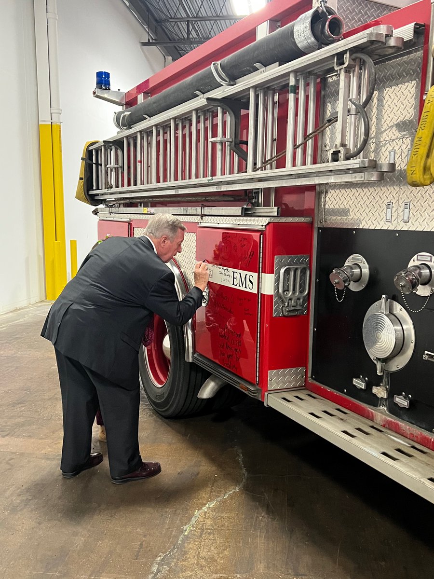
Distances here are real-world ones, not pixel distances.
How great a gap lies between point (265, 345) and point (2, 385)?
300 cm

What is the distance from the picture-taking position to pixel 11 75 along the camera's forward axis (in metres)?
7.40

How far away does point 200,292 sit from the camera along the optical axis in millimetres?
2859

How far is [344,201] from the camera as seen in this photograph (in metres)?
2.29

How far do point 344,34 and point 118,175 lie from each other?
2663 mm

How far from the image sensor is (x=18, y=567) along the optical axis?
219cm

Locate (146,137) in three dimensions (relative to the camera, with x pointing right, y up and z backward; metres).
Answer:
(-0.53, 1.14, -3.75)

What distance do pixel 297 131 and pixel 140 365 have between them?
2443 mm

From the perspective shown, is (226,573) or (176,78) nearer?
(226,573)

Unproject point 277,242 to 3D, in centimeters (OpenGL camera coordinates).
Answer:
(29, 23, -242)

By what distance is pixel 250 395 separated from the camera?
2602 mm

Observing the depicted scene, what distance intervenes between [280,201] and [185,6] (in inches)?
453

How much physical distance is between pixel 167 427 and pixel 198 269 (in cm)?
136

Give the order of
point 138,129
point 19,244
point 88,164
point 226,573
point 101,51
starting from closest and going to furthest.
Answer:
point 226,573
point 138,129
point 88,164
point 19,244
point 101,51

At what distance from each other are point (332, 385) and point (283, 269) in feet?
2.00

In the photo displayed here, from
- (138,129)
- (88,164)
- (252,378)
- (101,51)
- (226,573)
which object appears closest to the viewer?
(226,573)

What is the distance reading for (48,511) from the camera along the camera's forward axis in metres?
2.61

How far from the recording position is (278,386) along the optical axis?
2.53 metres

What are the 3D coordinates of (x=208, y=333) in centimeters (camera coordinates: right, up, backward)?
(-5, -27, -306)

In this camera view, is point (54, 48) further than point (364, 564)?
Yes

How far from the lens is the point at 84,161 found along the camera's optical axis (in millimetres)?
4910

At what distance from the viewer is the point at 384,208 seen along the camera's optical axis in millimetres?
2072
